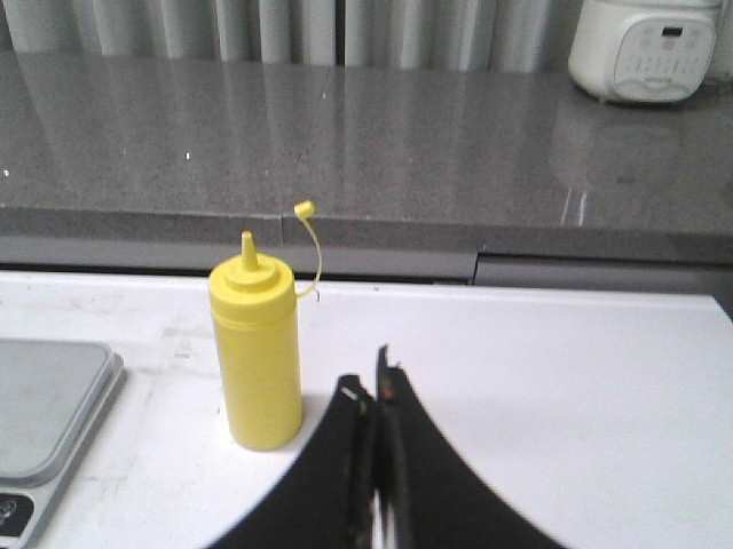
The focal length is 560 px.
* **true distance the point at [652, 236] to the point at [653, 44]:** 42.4 centimeters
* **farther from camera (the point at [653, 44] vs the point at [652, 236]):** the point at [653, 44]
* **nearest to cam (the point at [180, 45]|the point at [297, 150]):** the point at [297, 150]
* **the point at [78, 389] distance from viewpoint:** 47.9 centimeters
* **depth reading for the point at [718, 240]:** 61.3 centimeters
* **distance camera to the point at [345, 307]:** 63.4 centimeters
